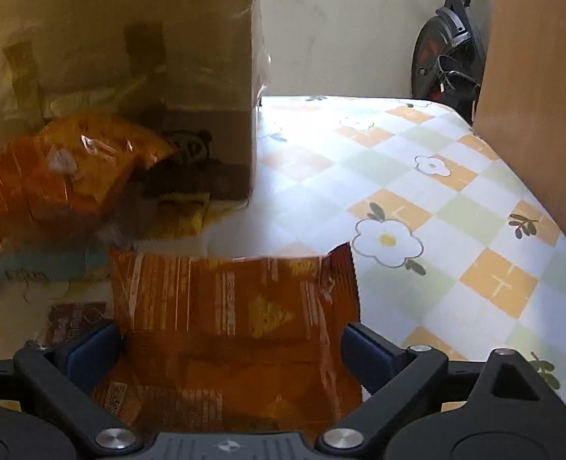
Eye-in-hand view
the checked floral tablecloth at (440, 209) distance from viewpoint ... 32.4 cm
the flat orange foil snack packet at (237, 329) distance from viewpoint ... 14.3 cm
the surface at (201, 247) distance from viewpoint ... 27.3 cm
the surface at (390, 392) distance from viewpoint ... 7.3 cm
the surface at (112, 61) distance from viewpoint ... 23.7 cm
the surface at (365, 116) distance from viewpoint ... 47.3 cm
